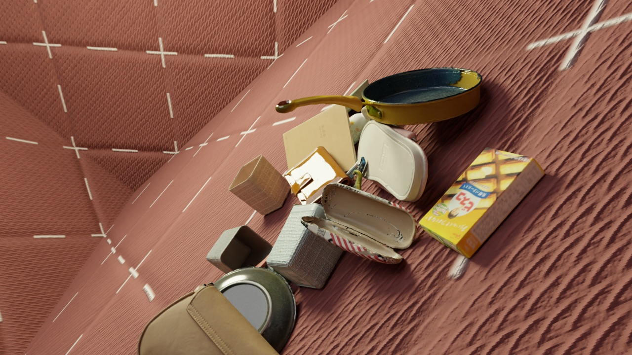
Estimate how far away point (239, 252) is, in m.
0.899
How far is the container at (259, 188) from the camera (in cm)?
108.5
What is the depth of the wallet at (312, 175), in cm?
91.9
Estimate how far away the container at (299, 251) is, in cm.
74.3
